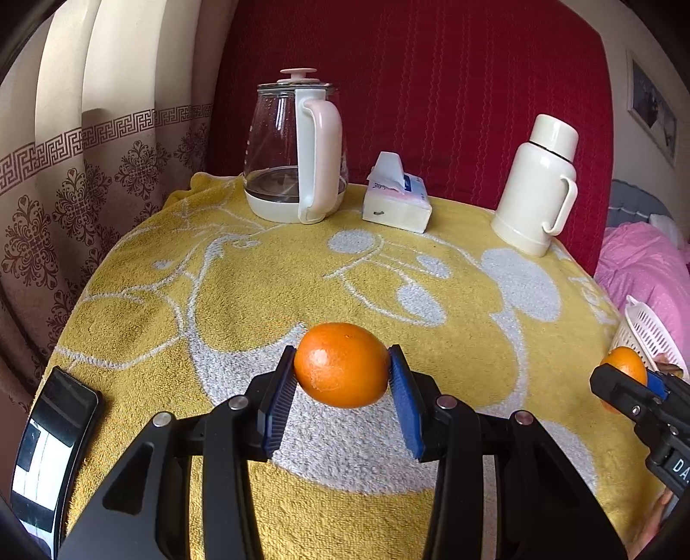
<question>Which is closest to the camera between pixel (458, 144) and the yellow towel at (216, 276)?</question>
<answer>the yellow towel at (216, 276)</answer>
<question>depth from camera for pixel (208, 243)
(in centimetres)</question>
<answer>26.4 centimetres</answer>
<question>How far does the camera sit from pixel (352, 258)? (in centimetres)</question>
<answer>28.3 centimetres</answer>
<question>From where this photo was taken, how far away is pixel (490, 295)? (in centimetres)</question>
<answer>26.8 centimetres</answer>
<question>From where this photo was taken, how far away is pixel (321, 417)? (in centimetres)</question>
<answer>15.3 centimetres</answer>
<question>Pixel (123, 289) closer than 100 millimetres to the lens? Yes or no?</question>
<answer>no</answer>
